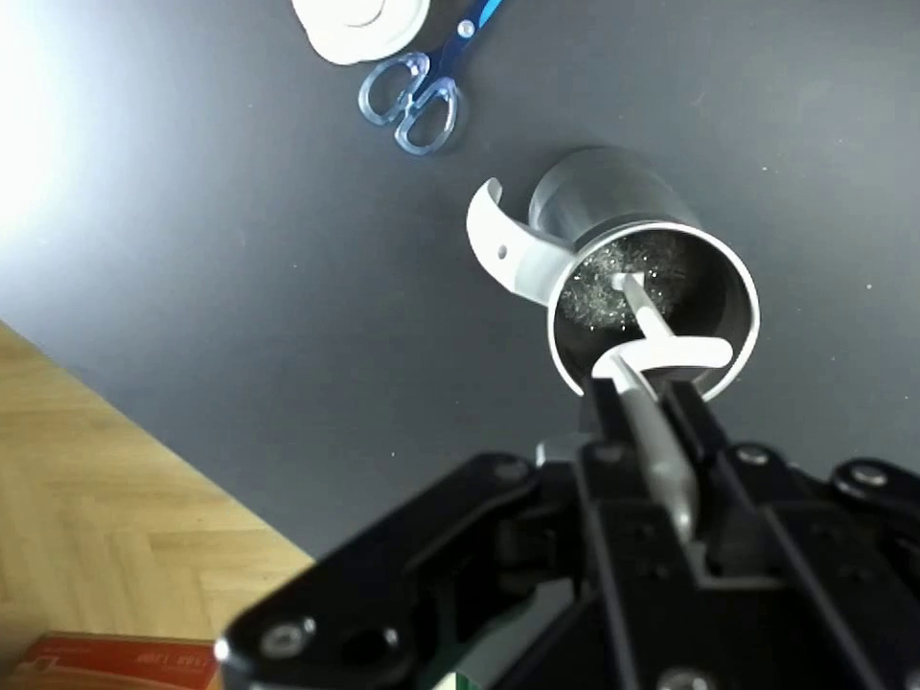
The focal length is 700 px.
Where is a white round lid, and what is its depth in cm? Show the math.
Position in the image: (360, 30)
Opposite edges: (307, 32), (416, 32)
Apparent size = 416 - 307 = 109 px
Actual size: about 7.0 cm
Distance = focal length * actual size / apparent size = 700 * 7.0 / 109 = 45.0 cm
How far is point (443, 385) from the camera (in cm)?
55.3
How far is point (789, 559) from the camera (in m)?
0.094
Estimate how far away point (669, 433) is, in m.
0.150
